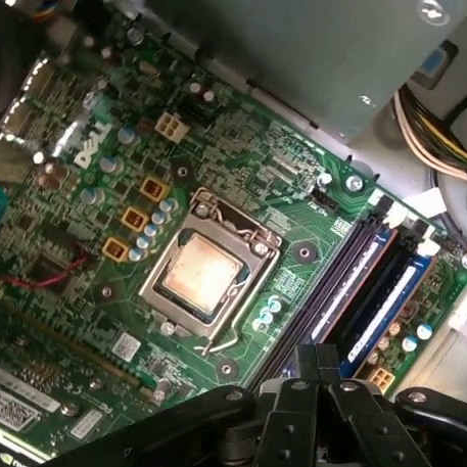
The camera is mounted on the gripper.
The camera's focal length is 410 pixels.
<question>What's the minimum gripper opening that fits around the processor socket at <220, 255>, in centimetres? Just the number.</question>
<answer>5.1</answer>
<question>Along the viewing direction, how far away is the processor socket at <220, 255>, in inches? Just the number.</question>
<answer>8.1</answer>
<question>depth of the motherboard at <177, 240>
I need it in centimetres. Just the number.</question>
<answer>20.5</answer>
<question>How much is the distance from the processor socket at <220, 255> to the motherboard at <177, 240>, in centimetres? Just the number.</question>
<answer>2.3</answer>
